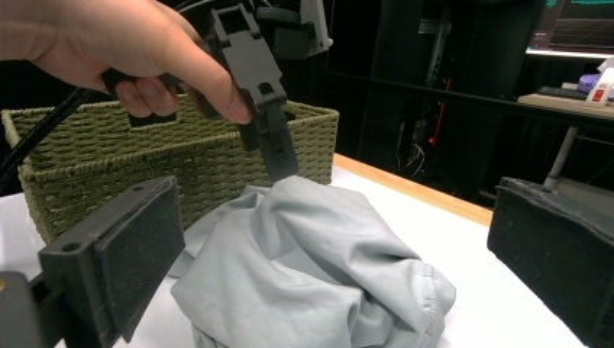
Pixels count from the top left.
What distance separates the cloth near (312, 267) from the camera? In centimetres, please. Number only.
25.6
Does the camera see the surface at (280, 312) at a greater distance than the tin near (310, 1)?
Tin not found
